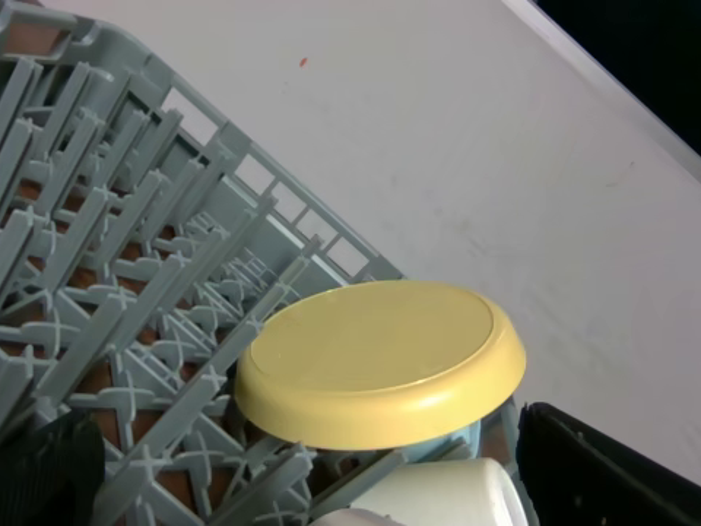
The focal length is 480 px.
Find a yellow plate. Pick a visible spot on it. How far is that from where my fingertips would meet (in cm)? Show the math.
Where the fingertips would meet: at (300, 431), depth ≈ 9.5 cm
Yellow plate: at (384, 363), depth ≈ 26.1 cm
Ahead = object depth - fingertip depth = 26.1 - 9.5 = 16.6 cm
Right of the fingertips ≈ 4.5 cm
Down from the fingertips ≈ 2.1 cm
Total distance = √(ahead² + right² + down²) = √(16.6² + 4.5² + 2.1²) = 17.3 cm
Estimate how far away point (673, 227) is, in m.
0.538
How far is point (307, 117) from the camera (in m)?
0.590
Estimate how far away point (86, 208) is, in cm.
25.2
